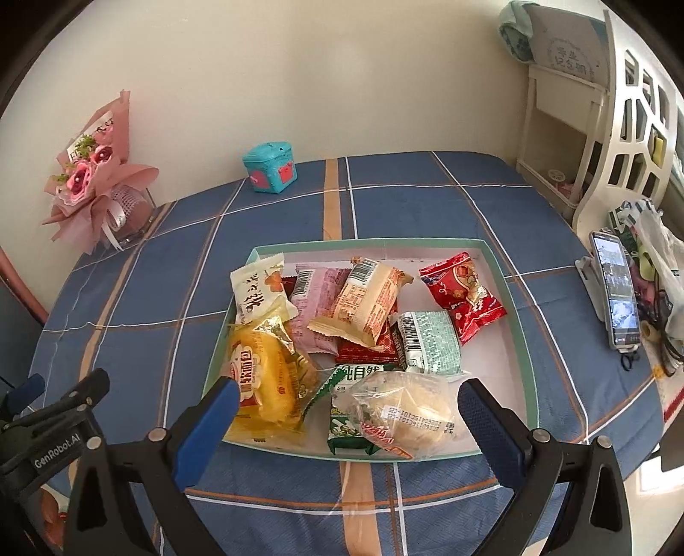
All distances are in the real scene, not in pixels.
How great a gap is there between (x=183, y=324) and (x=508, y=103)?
793 millimetres

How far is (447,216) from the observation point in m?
0.36

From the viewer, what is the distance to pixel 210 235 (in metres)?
0.40

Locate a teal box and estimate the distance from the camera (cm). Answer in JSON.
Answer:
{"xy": [270, 167], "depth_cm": 41.8}

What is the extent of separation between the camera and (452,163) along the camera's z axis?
481 mm

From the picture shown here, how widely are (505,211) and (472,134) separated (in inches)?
10.88

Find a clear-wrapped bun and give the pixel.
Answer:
[406, 413]

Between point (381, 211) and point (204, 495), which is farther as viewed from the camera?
point (381, 211)

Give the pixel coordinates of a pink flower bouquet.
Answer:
[94,180]

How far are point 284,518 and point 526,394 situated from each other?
233 mm

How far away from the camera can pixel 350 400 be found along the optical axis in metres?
0.18

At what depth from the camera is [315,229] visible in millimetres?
372

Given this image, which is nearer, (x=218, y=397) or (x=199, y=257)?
(x=218, y=397)

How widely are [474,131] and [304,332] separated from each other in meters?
0.60

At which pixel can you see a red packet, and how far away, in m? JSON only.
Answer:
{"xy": [464, 295], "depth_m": 0.227}

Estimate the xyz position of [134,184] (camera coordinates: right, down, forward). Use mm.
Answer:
(-415, -228, 348)

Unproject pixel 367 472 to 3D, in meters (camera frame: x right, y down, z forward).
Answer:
(0.017, 0.140, 0.181)

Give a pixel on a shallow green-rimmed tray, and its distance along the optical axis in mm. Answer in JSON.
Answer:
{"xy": [507, 301], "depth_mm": 236}

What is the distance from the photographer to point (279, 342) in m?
0.20

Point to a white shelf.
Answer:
(599,124)

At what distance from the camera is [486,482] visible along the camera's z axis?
6.20 inches

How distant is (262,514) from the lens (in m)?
0.16

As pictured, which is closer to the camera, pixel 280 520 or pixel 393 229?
pixel 280 520
